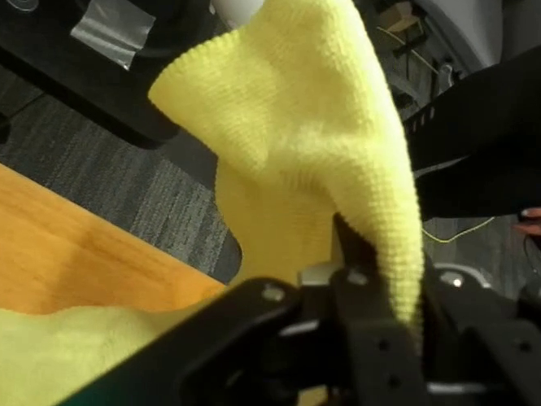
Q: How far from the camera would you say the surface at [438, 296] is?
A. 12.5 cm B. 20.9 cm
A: A. 12.5 cm
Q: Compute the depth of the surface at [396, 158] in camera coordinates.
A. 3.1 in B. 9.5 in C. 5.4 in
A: C. 5.4 in
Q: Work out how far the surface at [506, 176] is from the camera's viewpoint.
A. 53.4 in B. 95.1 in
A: A. 53.4 in
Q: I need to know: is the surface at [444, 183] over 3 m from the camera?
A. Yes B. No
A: B. No
